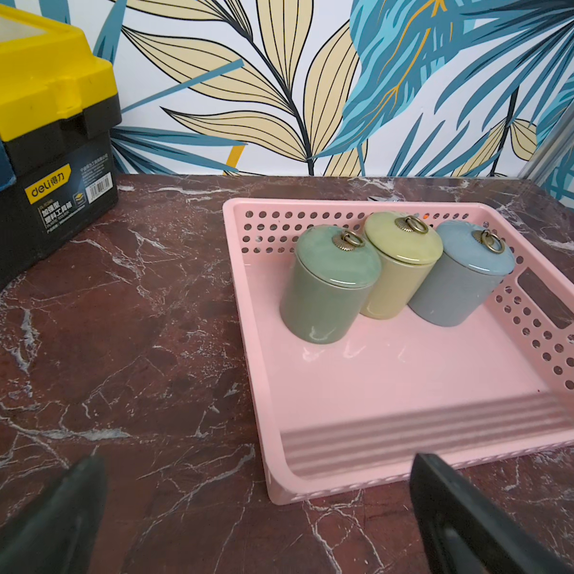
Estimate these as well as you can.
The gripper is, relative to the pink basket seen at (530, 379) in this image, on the left.
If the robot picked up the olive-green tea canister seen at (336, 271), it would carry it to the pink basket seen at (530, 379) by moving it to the right in the frame.
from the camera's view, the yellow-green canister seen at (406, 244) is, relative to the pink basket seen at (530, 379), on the left.
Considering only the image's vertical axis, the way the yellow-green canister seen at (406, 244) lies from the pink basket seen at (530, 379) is up.
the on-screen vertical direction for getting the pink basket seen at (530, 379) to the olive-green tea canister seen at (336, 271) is up
